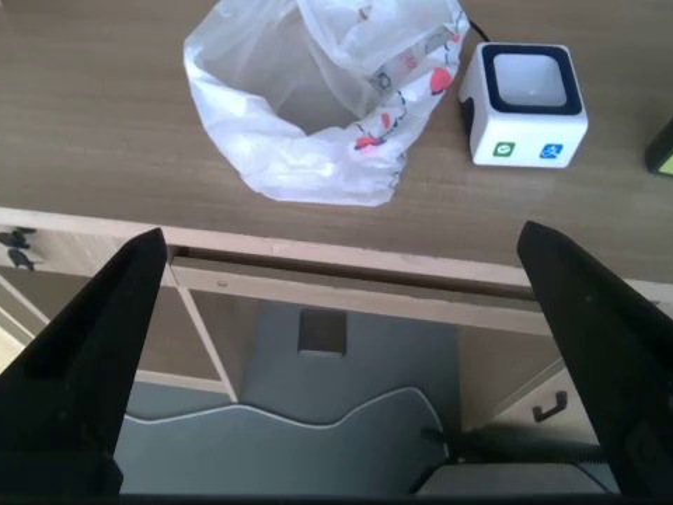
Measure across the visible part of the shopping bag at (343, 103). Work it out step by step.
Physical size ≈ 23.4 cm
Endpoints: (194, 103), (438, 103)
Apparent size = 438 − 194 = 244 px
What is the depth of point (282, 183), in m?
0.411
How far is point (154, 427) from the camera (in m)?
1.022
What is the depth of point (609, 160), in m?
0.472
